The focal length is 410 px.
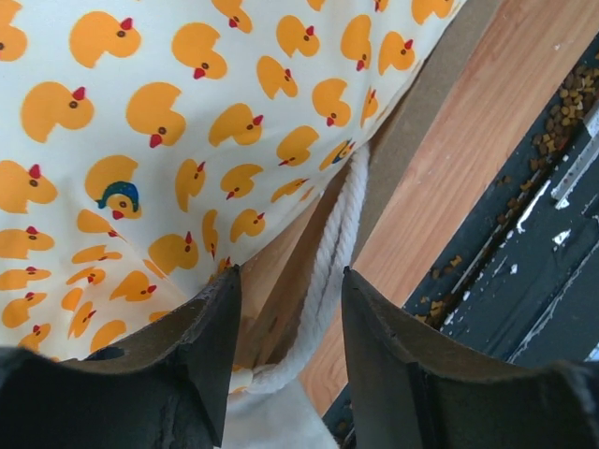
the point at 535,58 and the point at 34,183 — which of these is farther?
the point at 535,58

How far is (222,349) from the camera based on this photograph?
104mm

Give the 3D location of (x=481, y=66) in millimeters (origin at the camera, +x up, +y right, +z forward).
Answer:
(116, 133, 297)

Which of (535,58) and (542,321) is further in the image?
(542,321)

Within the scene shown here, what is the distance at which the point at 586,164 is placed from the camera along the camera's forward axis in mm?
312

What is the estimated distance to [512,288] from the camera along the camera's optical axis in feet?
1.060

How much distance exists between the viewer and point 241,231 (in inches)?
5.82

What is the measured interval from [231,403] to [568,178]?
0.300 m

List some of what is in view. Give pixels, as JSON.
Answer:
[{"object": "white rope tie", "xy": [331, 271]}]

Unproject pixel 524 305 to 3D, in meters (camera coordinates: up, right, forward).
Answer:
(-0.065, 0.181, 0.325)

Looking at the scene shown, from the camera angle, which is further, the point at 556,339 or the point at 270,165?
the point at 556,339

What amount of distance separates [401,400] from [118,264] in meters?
0.093

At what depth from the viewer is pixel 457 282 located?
0.340 m

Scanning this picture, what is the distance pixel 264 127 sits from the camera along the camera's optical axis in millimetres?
119

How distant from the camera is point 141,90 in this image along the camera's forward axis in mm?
101

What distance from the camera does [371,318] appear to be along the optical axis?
0.096m

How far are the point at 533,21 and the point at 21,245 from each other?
13.56 inches

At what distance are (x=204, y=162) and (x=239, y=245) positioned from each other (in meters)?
0.045
